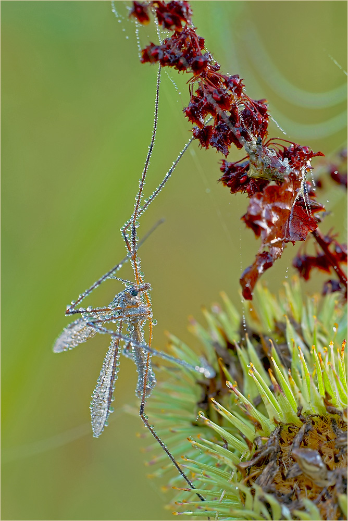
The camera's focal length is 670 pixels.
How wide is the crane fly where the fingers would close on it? 2.1 cm
